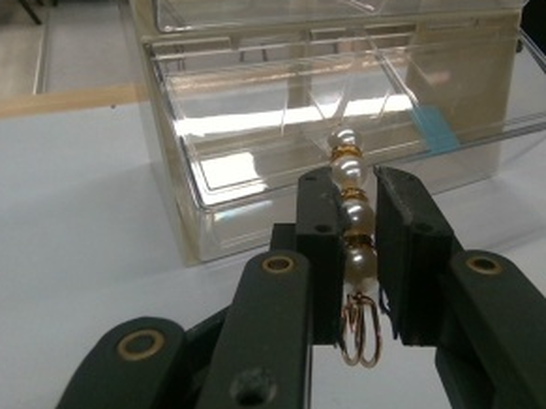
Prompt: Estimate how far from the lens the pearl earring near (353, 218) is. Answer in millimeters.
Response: 100 millimetres

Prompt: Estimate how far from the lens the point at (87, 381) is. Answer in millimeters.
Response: 55 millimetres

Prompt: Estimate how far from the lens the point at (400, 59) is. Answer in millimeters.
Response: 261 millimetres

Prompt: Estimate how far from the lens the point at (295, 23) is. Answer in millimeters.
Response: 223 millimetres

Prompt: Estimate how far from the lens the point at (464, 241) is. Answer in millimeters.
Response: 272 millimetres

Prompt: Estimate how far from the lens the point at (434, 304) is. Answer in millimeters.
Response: 80 millimetres

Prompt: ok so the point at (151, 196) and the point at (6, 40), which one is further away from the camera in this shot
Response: the point at (6, 40)

